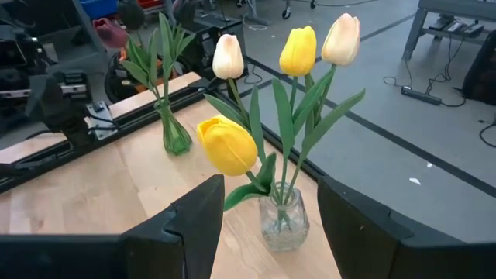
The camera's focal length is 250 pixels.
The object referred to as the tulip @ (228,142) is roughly 4.3 centimeters long.
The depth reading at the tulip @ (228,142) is 15.5 centimeters.
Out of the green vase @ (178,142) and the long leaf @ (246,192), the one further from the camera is the green vase.
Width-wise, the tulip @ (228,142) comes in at 2.9 centimeters.
